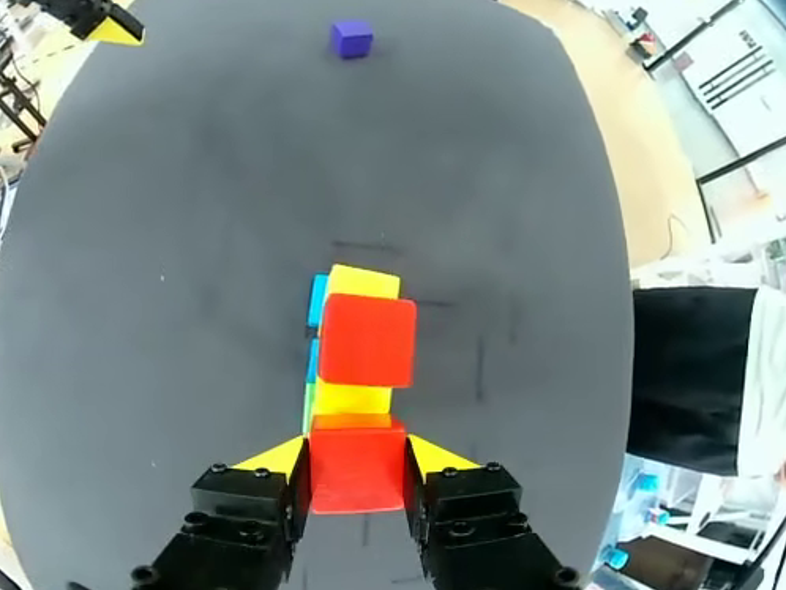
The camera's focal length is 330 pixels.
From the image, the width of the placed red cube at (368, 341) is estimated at 0.032 metres.
